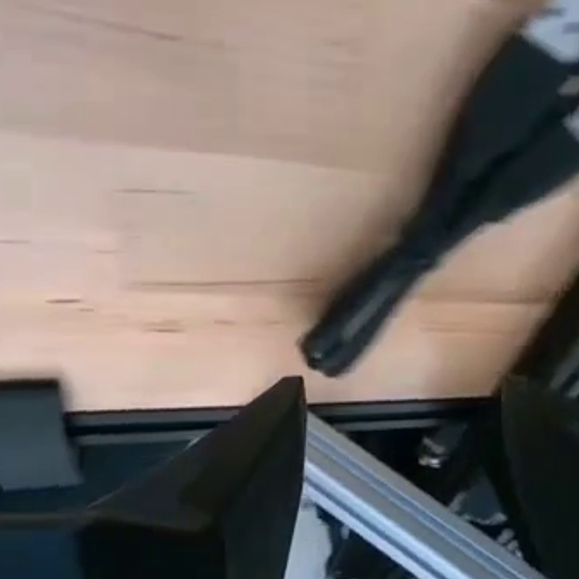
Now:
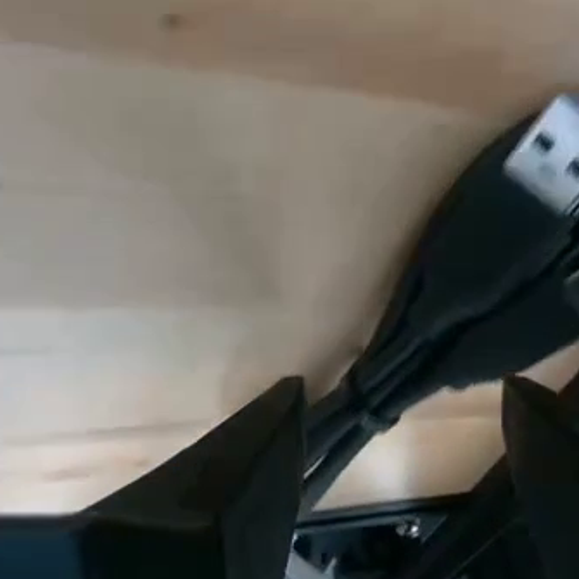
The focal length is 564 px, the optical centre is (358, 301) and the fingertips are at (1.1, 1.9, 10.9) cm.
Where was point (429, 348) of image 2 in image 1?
[468, 189]
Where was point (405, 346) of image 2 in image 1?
[450, 189]
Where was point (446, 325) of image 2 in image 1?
[485, 164]
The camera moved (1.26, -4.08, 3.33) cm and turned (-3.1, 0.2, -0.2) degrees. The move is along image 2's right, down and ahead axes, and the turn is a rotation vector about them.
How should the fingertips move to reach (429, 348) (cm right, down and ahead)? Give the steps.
Match in image 1: (468, 189)
Lens distortion: small
With the camera's turn undone = (468, 189) rotated by (3.1, -0.2, 0.2) degrees = (468, 157)
Parallax in y = 157 - 348 = -191 px
Pixels from centre = 157 - 301 = -144 px
Depth = (focal length × move down - pixels from centre × move ahead) / parallax = (564 × (-4.08) - (-144) × 3.33) / (-191) = (-2301.12 - (-479.52)) / (-191) = -1821.6 / (-191) = 9.5 cm
Right of the camera = (x - centre x) × depth / focal length = (429 - 358) × 9.5 / 564 = 1.2 cm
Down from the camera = (y - centre y) × depth / focal length = (348 - 301) × 9.5 / 564 = 0.8 cm
From the fingertips = (right, down, depth) - fingertips = (1.2, 0.8, 9.5) - (1.1, 1.9, 10.9) = (0.1, -1.1, -1.4) cm
Between the fingers? maybe
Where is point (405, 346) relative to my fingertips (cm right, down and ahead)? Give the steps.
Match in image 1: (450, 189)
Lens distortion: small
With the camera's turn undone = (450, 189) rotated by (3.1, -0.2, 0.2) degrees = (450, 157)
Parallax in y = 157 - 346 = -189 px
Pixels from centre = 157 - 301 = -144 px
Depth = (focal length × move down - pixels from centre × move ahead) / parallax = (564 × (-4.08) - (-144) × 3.33) / (-189) = (-2301.12 - (-479.52)) / (-189) = -1821.6 / (-189) = 9.6 cm
Right of the camera = (x - centre x) × depth / focal length = (405 - 358) × 9.6 / 564 = 0.8 cm
Down from the camera = (y - centre y) × depth / focal length = (346 - 301) × 9.6 / 564 = 0.8 cm
From the fingertips = (right, down, depth) - fingertips = (0.8, 0.8, 9.6) - (1.1, 1.9, 10.9) = (-0.3, -1.1, -1.3) cm
Between the fingers? maybe
